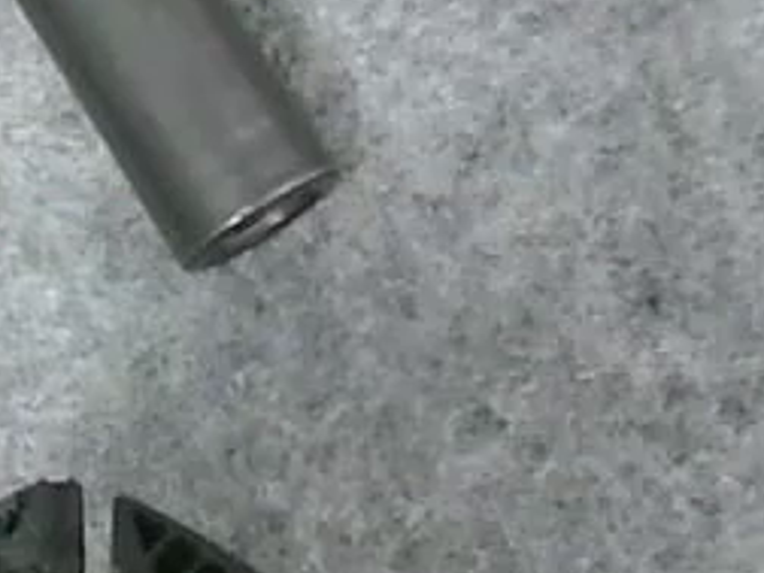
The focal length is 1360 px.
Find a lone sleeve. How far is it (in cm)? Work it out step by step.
Position in the image: (174, 77)
Edge pixels: (94, 122), (246, 28)
Apparent span = sqrt((246 - 94)**2 + (122 - 28)**2) = 179 px
Real span ~ 1.7 cm
Distance = focal length * real span / apparent span = 1360 * 1.7 / 179 = 12.9 cm
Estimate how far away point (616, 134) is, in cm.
13.9
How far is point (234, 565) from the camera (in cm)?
11.6
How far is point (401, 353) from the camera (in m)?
0.14
